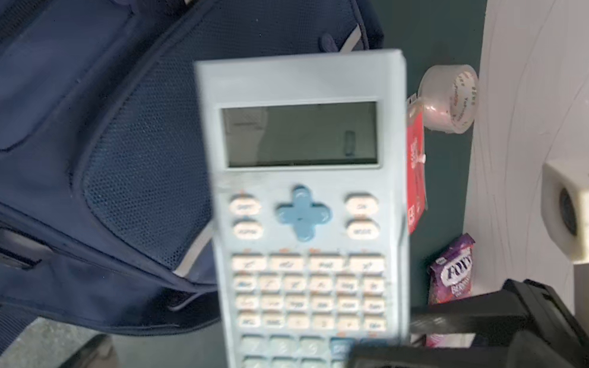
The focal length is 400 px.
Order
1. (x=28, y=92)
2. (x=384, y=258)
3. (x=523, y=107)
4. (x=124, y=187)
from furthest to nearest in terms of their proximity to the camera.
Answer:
(x=523, y=107), (x=124, y=187), (x=28, y=92), (x=384, y=258)

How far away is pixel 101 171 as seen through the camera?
8.55 inches

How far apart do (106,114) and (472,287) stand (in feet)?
2.349

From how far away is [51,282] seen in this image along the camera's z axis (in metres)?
0.257

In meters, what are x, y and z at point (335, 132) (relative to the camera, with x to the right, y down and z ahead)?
(0.016, -0.019, 0.148)

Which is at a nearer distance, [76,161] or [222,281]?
[222,281]

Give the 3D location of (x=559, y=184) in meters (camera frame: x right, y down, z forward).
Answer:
(0.102, 0.000, 0.150)

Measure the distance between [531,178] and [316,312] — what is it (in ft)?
2.009

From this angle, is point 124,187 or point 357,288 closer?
point 357,288

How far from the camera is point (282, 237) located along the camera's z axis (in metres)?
0.167

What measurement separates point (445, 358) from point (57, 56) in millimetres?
223

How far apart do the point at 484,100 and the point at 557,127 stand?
124mm

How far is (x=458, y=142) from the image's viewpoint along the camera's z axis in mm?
653

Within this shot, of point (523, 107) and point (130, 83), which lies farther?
point (523, 107)

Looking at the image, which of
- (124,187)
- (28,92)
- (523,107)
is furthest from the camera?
(523,107)

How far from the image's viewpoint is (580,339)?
170mm

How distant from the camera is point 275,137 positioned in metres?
0.154

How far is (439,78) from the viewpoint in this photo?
1.783 ft

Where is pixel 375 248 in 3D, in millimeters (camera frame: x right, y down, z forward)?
(33, 23, 161)

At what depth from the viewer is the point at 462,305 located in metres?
0.197

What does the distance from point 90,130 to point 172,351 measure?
234 millimetres

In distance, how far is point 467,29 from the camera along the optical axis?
23.97 inches
